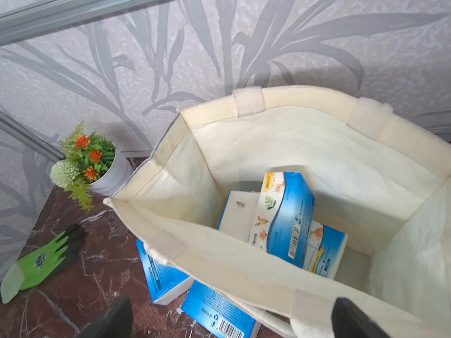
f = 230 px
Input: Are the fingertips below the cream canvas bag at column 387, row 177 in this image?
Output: Yes.
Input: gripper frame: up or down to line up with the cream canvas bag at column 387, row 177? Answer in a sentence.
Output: In the gripper frame, the vertical direction toward the cream canvas bag at column 387, row 177 is down.
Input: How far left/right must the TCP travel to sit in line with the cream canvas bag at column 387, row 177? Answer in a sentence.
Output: I need to move sideways to line up with the cream canvas bag, and the move is 18.6 cm to the right.
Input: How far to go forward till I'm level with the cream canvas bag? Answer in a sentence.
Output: The approach depth from the fingertips to the cream canvas bag is about 18.3 cm.
